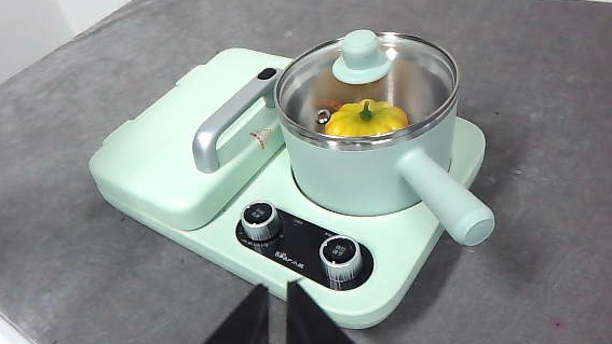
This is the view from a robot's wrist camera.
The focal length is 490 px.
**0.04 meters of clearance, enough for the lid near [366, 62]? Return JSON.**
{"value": false}

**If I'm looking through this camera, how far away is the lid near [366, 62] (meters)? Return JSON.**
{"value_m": 0.391}

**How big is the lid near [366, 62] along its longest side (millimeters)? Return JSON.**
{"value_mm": 151}

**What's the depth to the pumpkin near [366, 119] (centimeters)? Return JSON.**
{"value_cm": 44.1}

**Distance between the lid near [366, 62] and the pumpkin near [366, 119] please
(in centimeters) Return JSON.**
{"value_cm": 6.5}

